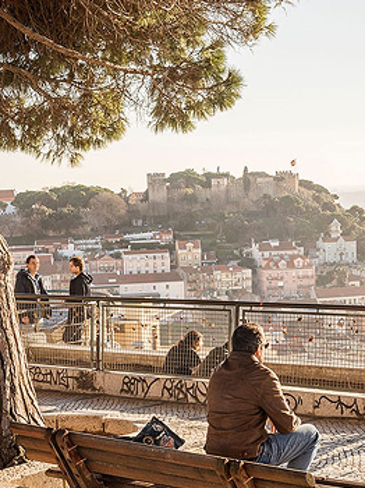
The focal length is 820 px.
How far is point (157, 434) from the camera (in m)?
4.574
